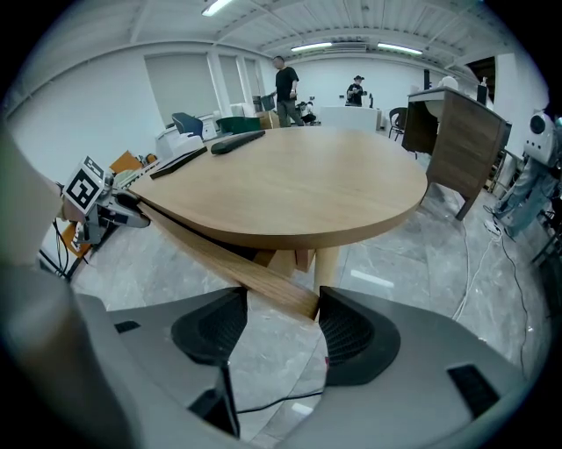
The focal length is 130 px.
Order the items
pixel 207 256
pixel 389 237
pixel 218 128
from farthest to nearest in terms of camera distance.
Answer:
pixel 218 128, pixel 389 237, pixel 207 256

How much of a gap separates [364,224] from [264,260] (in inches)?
2.91

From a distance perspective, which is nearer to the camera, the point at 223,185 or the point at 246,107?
the point at 223,185

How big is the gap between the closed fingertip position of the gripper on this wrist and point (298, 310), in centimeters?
3.8

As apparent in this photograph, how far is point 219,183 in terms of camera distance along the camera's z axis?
0.438 ft

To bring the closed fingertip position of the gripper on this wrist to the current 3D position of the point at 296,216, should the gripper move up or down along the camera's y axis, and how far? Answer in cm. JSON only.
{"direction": "up", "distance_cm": 5.7}

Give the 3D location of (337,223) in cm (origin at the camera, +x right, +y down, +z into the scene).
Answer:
(3.2, 0.1, 7.0)

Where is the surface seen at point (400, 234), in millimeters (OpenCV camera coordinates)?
(622, 66, 535)

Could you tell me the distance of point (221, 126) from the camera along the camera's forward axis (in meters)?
2.38

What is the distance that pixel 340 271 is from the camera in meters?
0.47

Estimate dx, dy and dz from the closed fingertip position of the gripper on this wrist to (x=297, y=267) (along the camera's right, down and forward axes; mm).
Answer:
(31, 10, 70)

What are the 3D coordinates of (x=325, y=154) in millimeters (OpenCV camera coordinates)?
(57, -85, 150)

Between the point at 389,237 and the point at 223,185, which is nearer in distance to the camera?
the point at 223,185

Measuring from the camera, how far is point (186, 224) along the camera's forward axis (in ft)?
0.35

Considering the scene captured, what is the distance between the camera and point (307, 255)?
0.512 feet

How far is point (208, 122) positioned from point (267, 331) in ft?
9.73

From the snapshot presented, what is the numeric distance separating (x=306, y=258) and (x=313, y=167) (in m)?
0.11

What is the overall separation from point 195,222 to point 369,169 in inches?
6.70

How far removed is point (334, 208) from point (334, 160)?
84 millimetres

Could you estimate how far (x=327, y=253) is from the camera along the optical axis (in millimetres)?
168

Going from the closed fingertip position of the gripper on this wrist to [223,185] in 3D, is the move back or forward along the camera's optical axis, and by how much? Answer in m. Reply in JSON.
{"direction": "forward", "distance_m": 0.022}

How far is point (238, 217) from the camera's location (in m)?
0.09

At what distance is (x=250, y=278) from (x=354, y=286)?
0.49 meters

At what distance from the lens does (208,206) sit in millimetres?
103

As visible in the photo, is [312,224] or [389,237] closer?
[312,224]

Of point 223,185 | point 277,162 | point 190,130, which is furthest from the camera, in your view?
point 190,130

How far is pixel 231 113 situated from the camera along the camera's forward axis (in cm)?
274.4
